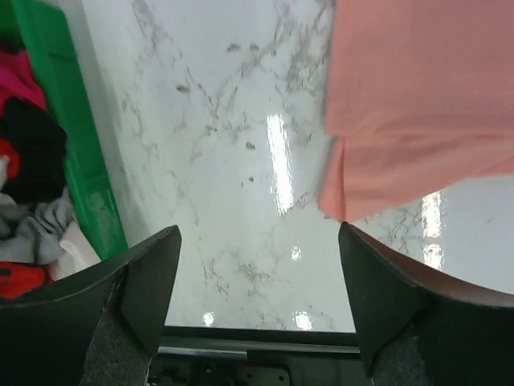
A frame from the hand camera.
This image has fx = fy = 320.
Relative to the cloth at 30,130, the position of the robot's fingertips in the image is lower.
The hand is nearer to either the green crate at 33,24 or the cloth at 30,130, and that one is the cloth.
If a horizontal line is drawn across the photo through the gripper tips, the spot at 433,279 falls below it.
